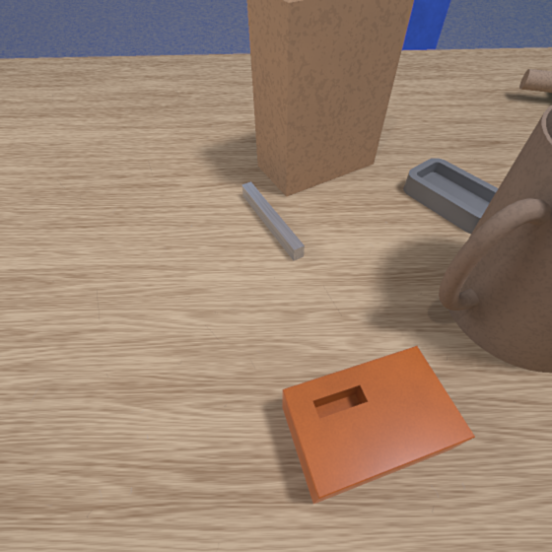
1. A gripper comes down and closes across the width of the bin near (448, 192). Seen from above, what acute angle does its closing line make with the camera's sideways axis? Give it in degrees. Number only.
36
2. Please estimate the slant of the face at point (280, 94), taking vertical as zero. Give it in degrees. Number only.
0
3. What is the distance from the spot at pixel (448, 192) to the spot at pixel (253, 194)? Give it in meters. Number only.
0.166
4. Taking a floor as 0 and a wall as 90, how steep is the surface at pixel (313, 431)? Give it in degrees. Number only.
0
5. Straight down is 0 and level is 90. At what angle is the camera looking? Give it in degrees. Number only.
38
